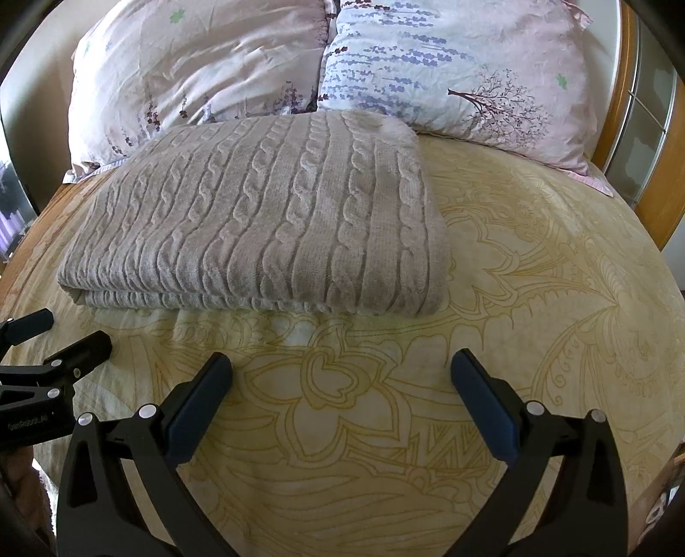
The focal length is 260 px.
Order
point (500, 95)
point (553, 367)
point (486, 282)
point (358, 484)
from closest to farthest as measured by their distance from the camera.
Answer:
point (358, 484), point (553, 367), point (486, 282), point (500, 95)

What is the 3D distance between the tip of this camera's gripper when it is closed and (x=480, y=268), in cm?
9.5

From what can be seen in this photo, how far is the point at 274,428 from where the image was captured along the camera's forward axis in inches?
3.68

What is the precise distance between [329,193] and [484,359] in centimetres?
11.2

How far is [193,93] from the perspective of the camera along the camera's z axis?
0.782 ft

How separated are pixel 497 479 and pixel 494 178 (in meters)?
0.25

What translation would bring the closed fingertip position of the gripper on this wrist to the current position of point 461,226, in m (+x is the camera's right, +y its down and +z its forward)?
(0.083, -0.073, 0.041)

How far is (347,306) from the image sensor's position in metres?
0.10

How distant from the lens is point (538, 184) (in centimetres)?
22.0

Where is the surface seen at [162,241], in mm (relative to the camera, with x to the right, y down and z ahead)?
(-88, -18, 106)

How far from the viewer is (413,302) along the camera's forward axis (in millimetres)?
98

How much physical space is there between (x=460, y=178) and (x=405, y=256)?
0.16 metres

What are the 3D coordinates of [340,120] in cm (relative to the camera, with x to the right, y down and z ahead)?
(-0.2, -12.7, 18.5)

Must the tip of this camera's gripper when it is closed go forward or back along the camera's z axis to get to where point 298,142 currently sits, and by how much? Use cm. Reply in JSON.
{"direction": "forward", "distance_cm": 2.0}

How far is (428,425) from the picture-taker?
9.3 cm

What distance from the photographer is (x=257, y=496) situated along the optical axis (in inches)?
2.90

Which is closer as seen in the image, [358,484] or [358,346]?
[358,484]

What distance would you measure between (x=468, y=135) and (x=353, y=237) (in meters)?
0.26

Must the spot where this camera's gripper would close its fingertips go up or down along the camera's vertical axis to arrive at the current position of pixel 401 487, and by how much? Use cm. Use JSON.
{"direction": "down", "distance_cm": 4.5}

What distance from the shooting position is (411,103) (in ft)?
0.77

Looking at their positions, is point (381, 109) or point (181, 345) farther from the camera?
point (381, 109)

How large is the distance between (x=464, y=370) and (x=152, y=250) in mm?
150

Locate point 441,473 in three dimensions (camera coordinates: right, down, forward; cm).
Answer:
(4.0, 7.8, 7.9)

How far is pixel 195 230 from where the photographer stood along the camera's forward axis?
4.46 inches

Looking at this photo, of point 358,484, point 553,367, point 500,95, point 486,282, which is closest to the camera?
point 358,484

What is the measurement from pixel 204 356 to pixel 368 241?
94mm

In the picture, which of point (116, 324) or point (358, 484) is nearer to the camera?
point (358, 484)
